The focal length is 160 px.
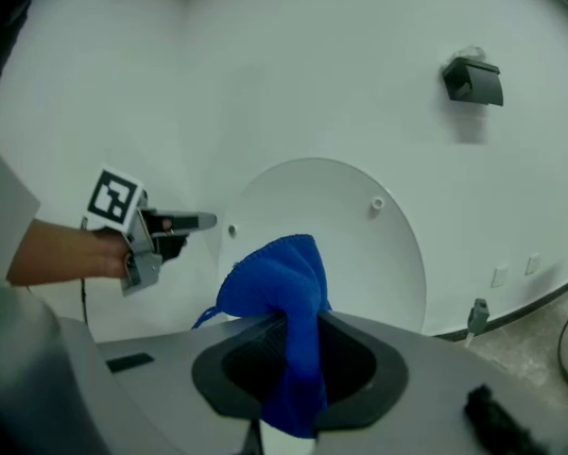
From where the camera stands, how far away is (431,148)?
1.089 feet

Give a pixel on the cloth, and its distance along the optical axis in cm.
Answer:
(284, 296), 9.8 cm

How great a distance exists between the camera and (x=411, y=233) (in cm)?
19.3

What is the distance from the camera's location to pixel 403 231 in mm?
197

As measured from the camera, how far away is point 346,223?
23.9 centimetres

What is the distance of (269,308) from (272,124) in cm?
56.5

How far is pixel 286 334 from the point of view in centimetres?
8.9

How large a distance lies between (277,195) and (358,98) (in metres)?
0.418

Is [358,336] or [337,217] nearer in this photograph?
[358,336]

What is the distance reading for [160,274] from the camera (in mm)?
519

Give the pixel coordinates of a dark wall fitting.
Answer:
(472, 79)

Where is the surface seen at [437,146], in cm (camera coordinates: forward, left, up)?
(32.1, -45.0, 25.0)

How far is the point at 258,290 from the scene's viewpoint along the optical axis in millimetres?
107

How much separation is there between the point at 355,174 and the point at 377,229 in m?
0.089

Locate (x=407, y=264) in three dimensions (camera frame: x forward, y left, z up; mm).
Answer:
(204, -192, -57)

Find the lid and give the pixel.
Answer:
[363,248]

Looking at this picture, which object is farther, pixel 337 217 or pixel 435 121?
pixel 435 121

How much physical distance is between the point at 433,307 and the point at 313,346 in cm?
70.8

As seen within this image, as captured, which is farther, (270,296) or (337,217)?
(337,217)

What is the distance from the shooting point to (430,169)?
35.0 centimetres
